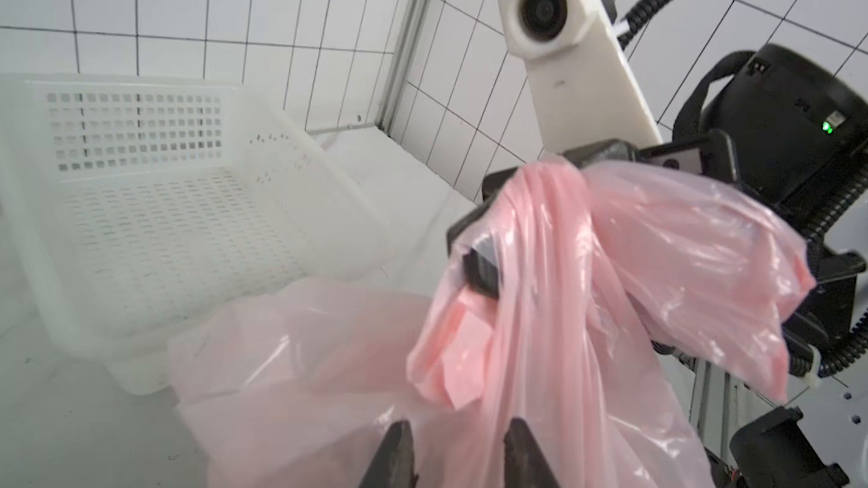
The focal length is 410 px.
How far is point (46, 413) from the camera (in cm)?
27.9
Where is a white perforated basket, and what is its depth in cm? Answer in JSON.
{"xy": [174, 200], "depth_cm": 46.2}
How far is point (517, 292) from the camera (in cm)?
10.3
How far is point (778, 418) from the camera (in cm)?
34.8
